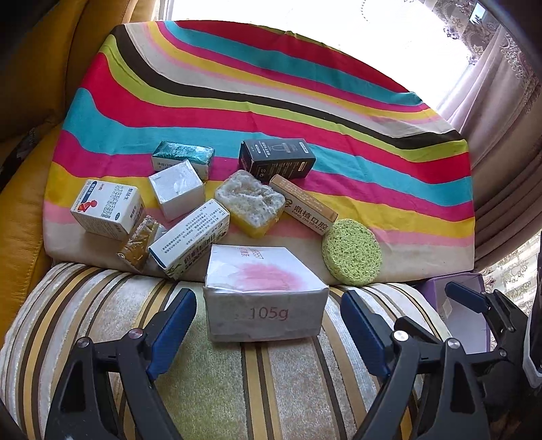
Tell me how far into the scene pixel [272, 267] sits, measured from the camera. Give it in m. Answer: 0.128 m
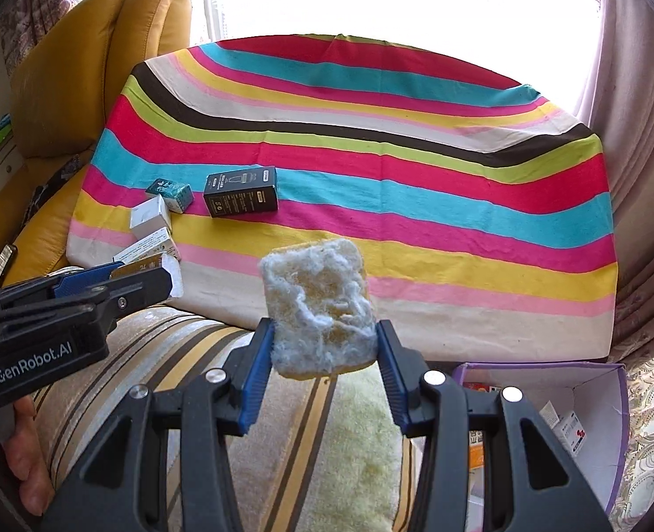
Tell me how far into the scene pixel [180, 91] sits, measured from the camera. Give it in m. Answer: 0.410 m
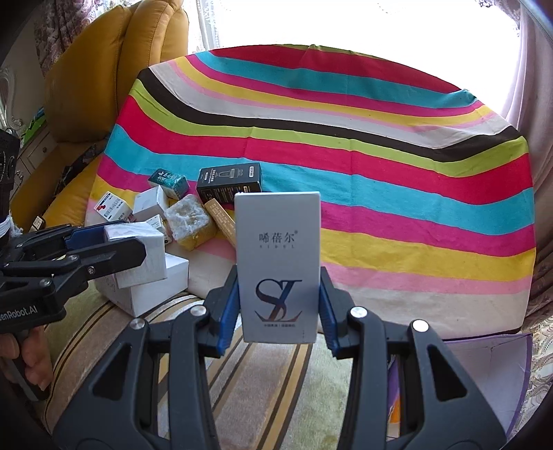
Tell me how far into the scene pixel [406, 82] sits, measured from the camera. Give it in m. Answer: 0.425 m
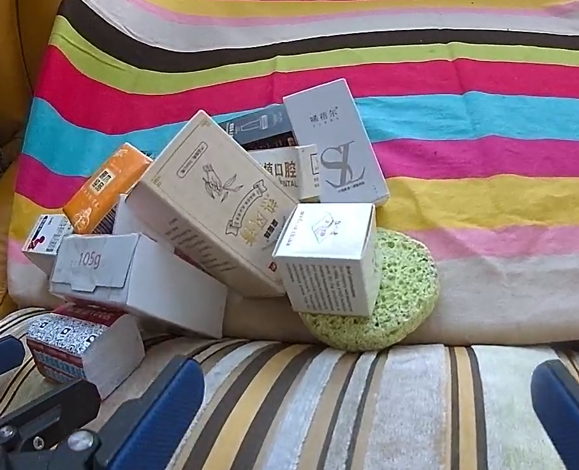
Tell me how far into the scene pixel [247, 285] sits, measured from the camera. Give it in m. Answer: 0.218 m
